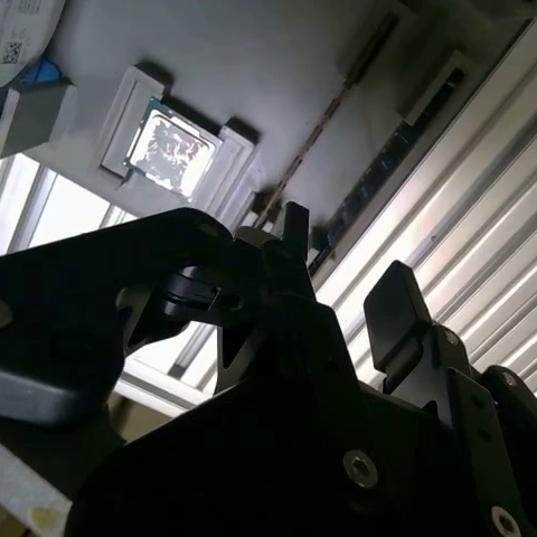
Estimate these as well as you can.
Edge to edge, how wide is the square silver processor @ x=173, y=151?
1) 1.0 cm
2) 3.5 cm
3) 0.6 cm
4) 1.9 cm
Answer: 2) 3.5 cm
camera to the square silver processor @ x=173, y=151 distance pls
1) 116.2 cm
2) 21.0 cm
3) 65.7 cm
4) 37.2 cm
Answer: 2) 21.0 cm
